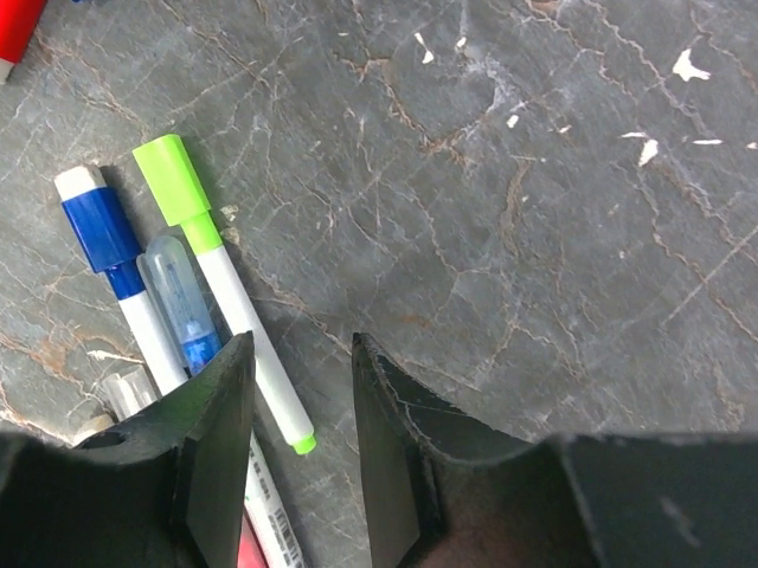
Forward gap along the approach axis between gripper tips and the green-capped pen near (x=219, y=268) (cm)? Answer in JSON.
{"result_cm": 2.1}
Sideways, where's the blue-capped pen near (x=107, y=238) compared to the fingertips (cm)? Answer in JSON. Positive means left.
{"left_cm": 5.8}
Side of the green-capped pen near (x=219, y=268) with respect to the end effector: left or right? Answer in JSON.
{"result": "left"}
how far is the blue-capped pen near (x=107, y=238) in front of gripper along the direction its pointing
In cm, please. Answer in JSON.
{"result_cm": 2.4}
